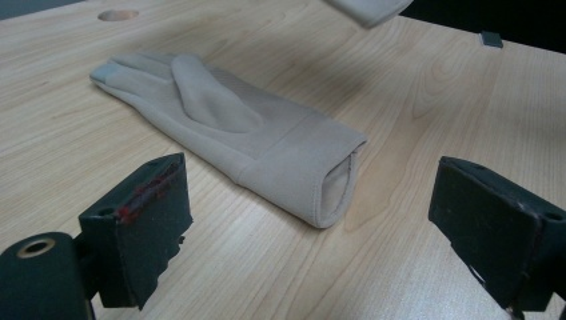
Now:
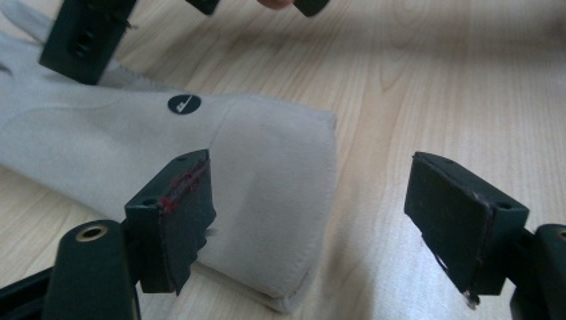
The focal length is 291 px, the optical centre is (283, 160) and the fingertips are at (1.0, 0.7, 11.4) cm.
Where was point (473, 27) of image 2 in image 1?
[495, 92]
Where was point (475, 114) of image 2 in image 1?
[486, 146]
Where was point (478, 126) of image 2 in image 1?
[486, 154]
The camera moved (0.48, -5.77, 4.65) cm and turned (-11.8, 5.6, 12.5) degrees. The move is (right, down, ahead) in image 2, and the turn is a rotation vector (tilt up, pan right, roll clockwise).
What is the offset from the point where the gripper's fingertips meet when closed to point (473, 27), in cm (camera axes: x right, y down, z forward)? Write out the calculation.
Same point in image 1: (495, 92)
Lens distortion: small
Without the rotation = (495, 92) rotated by (11.8, -5.6, -12.5) degrees = (444, -12)
Shift in y = -12 - 27 = -39 px
Pixels from centre = -12 - 160 = -172 px
Depth = (focal length × move down - pixels from centre × move ahead) / shift = (291 × (-5.77) - (-172) × 4.65) / (-39) = (-1679.07 - (-799.8)) / (-39) = -879.27 / (-39) = 22.5 cm
Right of the camera ≈ 14.8 cm
Down from the camera ≈ -10.5 cm
Offset = (right, down, depth) - fingertips = (14.8, -10.5, 22.5) - (1.0, 0.7, 11.4) = (13.8, -11.2, 11.1) cm
Between the fingers? no
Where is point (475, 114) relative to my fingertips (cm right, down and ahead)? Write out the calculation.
Same point in image 1: (486, 146)
Lens distortion: small
Without the rotation = (486, 146) rotated by (11.8, -5.6, -12.5) degrees = (440, 47)
Shift in y = 47 - 114 = -67 px
Pixels from centre = 47 - 160 = -113 px
Depth = (focal length × move down - pixels from centre × move ahead) / shift = (291 × (-5.77) - (-113) × 4.65) / (-67) = (-1679.07 - (-525.45)) / (-67) = -1153.62 / (-67) = 17.2 cm
Right of the camera ≈ 11.5 cm
Down from the camera ≈ -2.8 cm
Offset = (right, down, depth) - fingertips = (11.5, -2.8, 17.2) - (1.0, 0.7, 11.4) = (10.5, -3.5, 5.8) cm
Between the fingers? no
